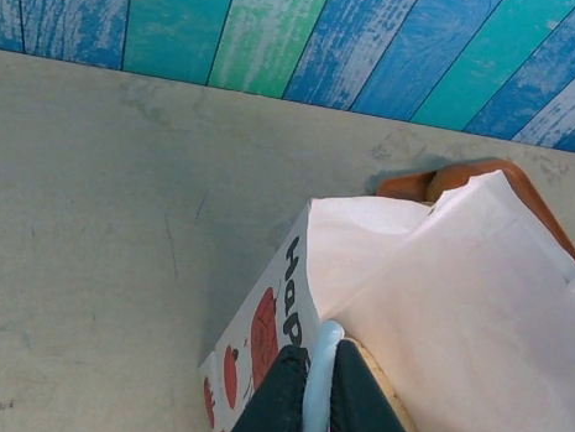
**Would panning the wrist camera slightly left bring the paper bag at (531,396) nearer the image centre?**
no

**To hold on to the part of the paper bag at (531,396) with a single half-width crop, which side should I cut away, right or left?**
left

